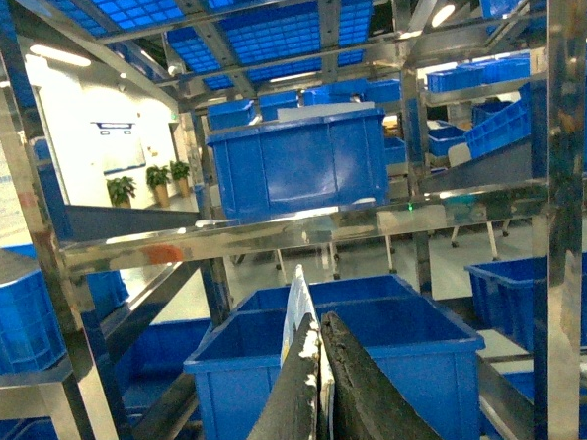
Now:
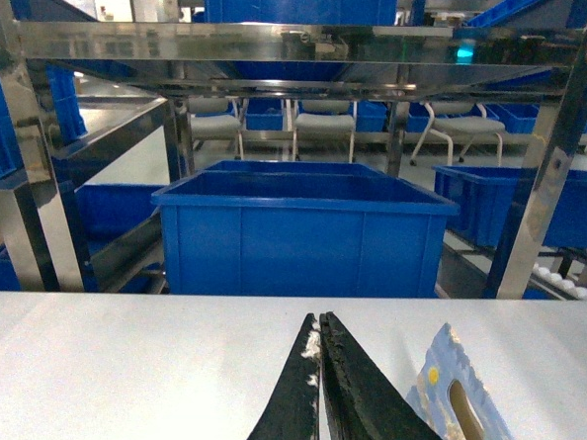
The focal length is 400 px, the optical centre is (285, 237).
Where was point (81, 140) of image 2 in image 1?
[123, 307]
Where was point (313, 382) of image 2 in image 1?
on the gripper
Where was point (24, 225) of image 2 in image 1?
[71, 412]
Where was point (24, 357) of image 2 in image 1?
out of view
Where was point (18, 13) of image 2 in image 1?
[61, 239]
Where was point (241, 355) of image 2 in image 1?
out of view
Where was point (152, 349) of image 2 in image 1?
out of view
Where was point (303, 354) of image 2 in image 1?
on the gripper
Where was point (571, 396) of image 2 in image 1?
out of view
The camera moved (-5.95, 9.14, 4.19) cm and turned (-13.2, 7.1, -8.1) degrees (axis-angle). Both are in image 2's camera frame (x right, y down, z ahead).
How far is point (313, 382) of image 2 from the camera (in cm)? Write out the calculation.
Same point in image 1: it moves with the camera, so can't triangulate
Depth by eye ≈ 7.5 cm
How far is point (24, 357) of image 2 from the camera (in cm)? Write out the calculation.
Same point in image 1: out of view, so can't triangulate
Depth by eye ≈ 47.0 cm
